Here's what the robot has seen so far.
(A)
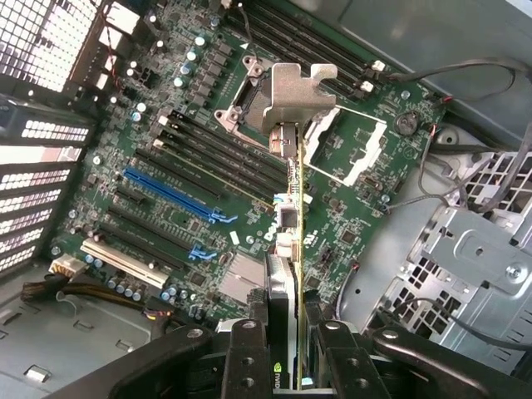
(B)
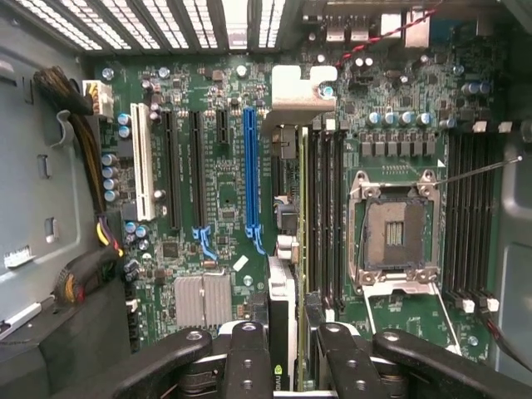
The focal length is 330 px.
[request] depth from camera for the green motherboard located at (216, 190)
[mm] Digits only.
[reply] 259
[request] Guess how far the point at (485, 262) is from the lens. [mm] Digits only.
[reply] 272
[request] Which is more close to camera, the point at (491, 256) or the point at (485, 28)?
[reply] point at (485, 28)
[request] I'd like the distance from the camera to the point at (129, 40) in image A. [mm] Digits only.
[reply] 284
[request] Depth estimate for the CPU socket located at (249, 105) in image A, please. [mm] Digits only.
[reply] 305
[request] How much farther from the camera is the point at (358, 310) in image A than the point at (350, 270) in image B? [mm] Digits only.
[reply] 90
